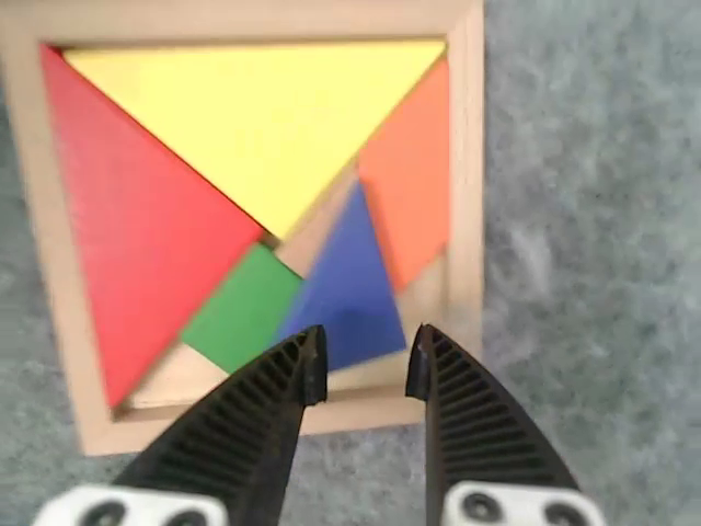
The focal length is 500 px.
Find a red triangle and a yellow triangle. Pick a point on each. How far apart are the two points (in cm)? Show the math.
Red triangle: pixel (122, 230), depth ≈ 13.7 cm
Yellow triangle: pixel (264, 122), depth ≈ 13.7 cm
Difference across the image ≈ 4.9 cm
Depth difference = 13.7 - 13.7 = 0.0 cm
Distance = √(difference across the image² + depth difference²) = √(4.9² + 0.0²) = 4.9 cm
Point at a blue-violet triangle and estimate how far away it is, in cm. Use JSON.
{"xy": [345, 297], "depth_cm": 14.7}
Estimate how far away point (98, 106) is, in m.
0.13
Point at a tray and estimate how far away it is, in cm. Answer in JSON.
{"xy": [470, 197], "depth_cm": 14.8}
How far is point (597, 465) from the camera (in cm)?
18.0
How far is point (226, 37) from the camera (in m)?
0.13
